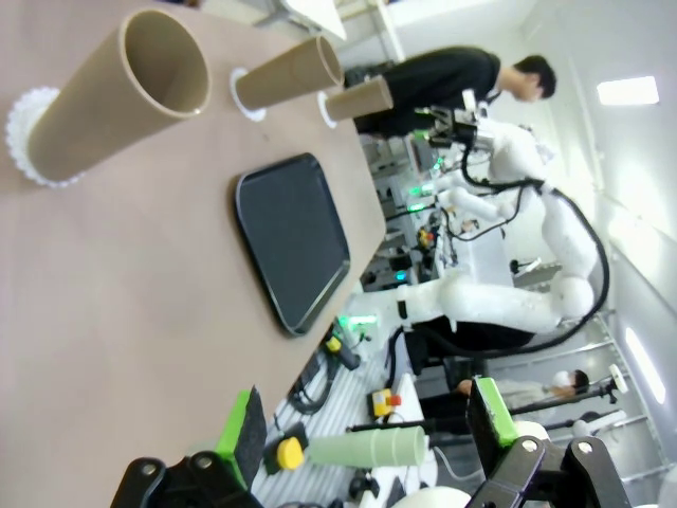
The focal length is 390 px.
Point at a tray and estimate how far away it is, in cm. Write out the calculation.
Position in the image: (291, 241)
Edge pixels: (268, 165), (320, 311)
Size in pixels = √((320 - 268)² + (311 - 165)²) = 155 px
Actual size ≈ 26.4 cm
Distance from the camera = focal length · actual size / size in pixels = 390 · 26.4 / 155 = 66.4 cm
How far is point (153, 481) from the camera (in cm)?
8.0
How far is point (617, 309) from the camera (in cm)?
349.4
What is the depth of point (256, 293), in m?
0.528
